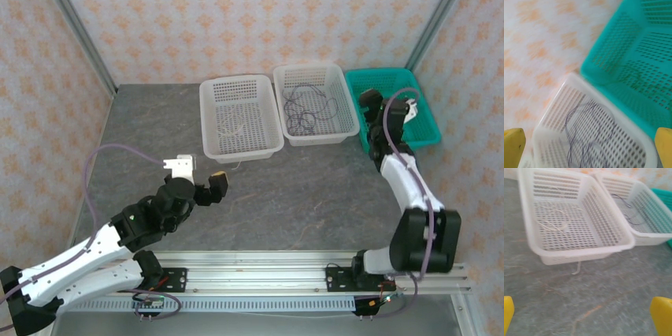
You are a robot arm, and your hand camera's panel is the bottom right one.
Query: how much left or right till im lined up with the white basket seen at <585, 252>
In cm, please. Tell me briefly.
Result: That's 0.6 cm to the right.
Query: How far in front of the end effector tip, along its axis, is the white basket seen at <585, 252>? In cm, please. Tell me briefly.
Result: Still 18.7 cm.
